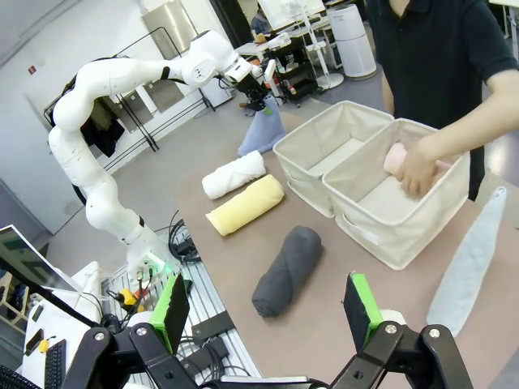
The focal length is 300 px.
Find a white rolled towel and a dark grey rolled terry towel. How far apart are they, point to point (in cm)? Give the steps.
White rolled towel: pixel (233, 173), depth ~ 93.1 cm
Dark grey rolled terry towel: pixel (288, 271), depth ~ 57.6 cm
Offset in the image plane ~ 26.7 cm
Depth offset = 93.1 - 57.6 = 35.5 cm
Distance = sqrt(offset in the image plane**2 + depth offset**2) = sqrt(26.7**2 + 35.5**2) = 44.4 cm
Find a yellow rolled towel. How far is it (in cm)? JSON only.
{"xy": [245, 205], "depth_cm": 79.3}
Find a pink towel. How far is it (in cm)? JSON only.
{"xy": [396, 156], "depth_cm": 66.6}
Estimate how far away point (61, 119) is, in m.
0.676
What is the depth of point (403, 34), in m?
0.563
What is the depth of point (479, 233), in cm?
36.3
